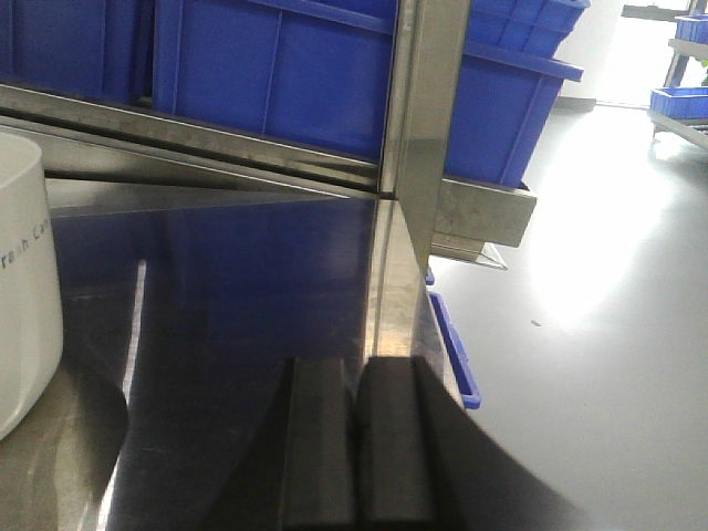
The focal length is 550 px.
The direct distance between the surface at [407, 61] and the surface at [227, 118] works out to 20.4 centimetres.
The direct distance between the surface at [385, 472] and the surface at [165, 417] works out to 21.8 centimetres.
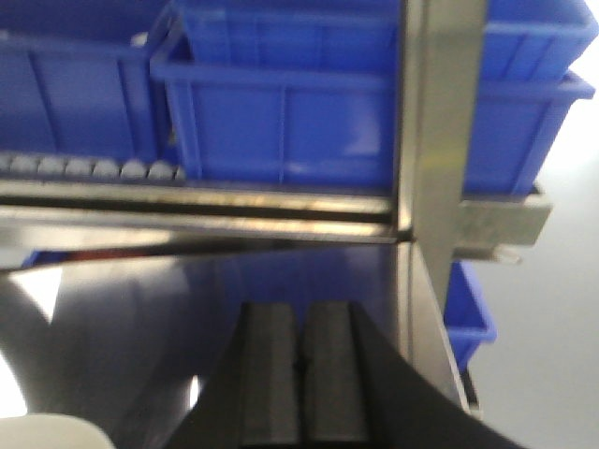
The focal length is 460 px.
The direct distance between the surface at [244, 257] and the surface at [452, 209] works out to 25.4 centimetres.
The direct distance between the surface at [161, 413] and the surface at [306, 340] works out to 34.1 centimetres.
